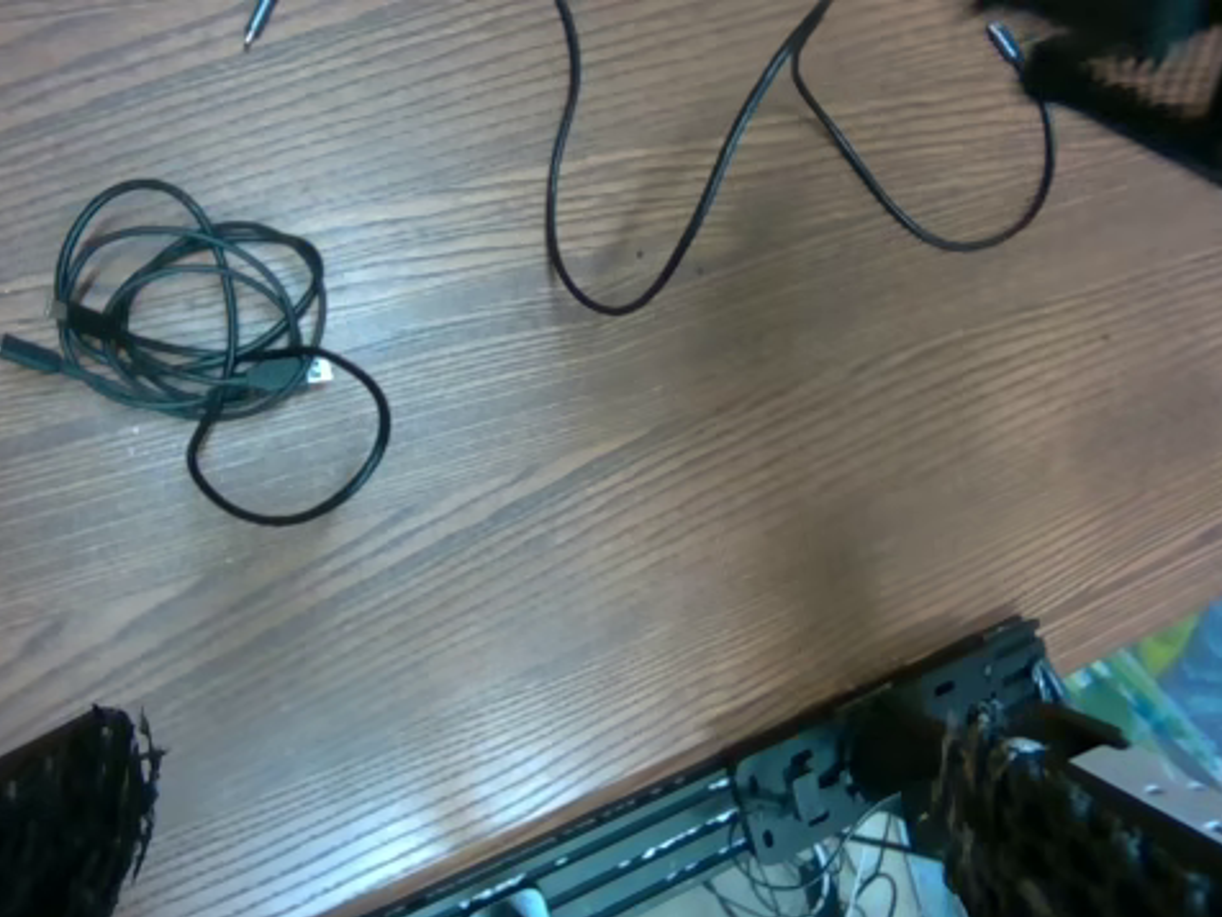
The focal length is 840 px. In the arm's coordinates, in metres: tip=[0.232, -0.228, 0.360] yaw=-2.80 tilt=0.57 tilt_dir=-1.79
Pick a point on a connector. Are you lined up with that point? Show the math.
Connector: at (6, 348)
Spot straight below the gripper: (327, 534)
Offset right in the picture ≈ -0.150 m
Offset up in the picture ≈ 0.091 m
Picture right, in the arm's axes = (cos(yaw), sin(yaw)) = (cos(-2.80), sin(-2.80)) = (-0.942, -0.335)
Picture up, in the arm's axes = (-sin(yaw), cos(yaw)) = (0.335, -0.942)
Move = offset right · picture right + offset up · picture up = -0.150 · (-0.942, -0.335) + 0.091 · (0.335, -0.942) = (0.172, -0.035) m
New position = tip + move = (0.232, -0.228) + (0.172, -0.035) = (0.404, -0.263) m
Length of the move = √(0.172² + (-0.035)²) = 0.176 m
Lined up (within 0.02 m)? 0.176 ≥ 0.02, so no
